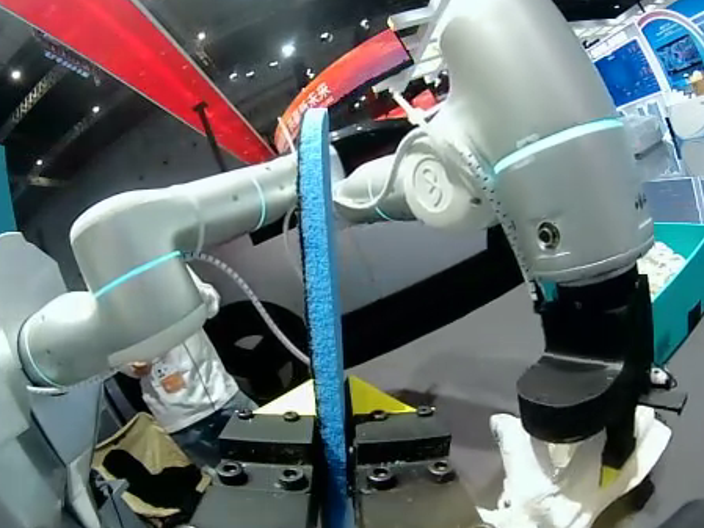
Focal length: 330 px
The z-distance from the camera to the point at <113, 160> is 523.9 centimetres.
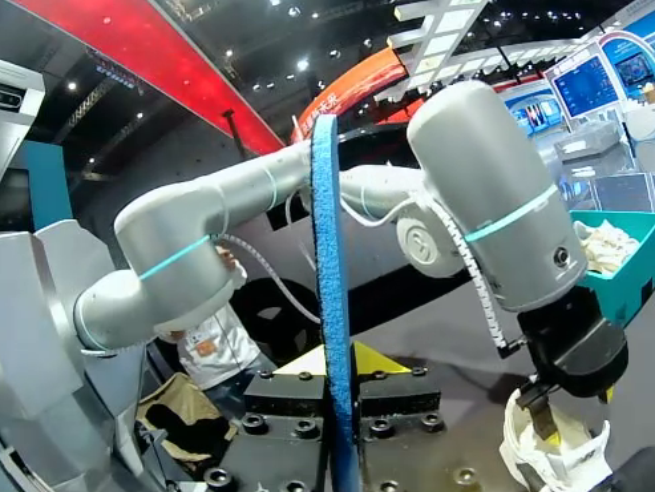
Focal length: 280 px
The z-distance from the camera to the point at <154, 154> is 576.5 centimetres.
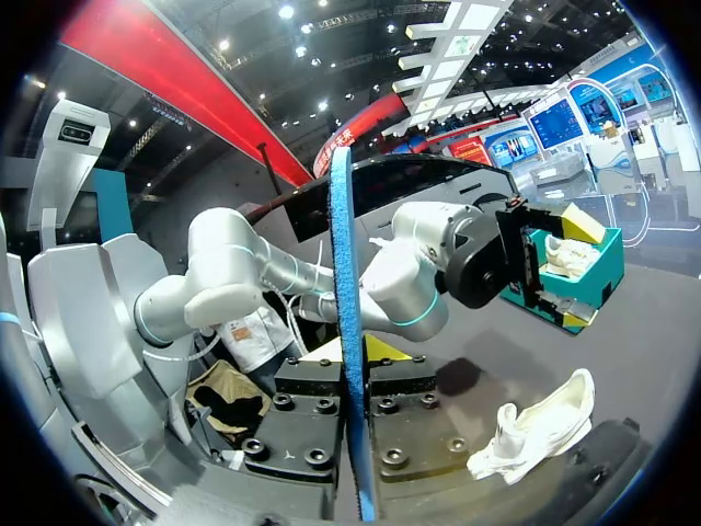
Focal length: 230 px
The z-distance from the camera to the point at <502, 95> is 555.8 centimetres.
